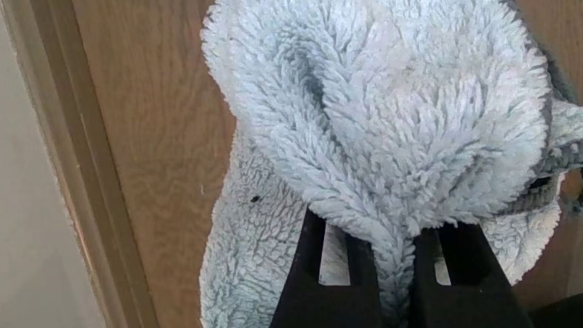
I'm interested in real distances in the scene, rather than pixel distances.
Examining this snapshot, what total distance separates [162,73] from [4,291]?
0.22 m

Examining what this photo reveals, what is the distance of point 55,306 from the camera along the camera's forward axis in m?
0.46

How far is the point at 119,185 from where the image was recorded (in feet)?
1.70

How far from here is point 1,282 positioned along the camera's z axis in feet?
1.31

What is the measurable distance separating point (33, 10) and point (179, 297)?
34.6 cm

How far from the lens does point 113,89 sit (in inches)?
18.51

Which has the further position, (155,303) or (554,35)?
(155,303)

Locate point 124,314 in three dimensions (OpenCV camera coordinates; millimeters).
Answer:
(-182, 166, 553)

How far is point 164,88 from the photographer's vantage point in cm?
46.7

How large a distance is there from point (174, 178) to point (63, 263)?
128mm

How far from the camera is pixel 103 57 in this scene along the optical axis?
0.46 m

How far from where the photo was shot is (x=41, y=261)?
0.44m

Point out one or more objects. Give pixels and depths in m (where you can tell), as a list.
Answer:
- cloth (383, 82)
- floor (159, 73): 0.460 m

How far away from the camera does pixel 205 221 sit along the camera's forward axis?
53.9cm

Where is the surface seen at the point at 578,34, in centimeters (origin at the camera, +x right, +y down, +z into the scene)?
(26.1, -11.8, 41.4)

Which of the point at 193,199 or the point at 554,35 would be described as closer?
the point at 554,35

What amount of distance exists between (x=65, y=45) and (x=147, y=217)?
0.641 ft
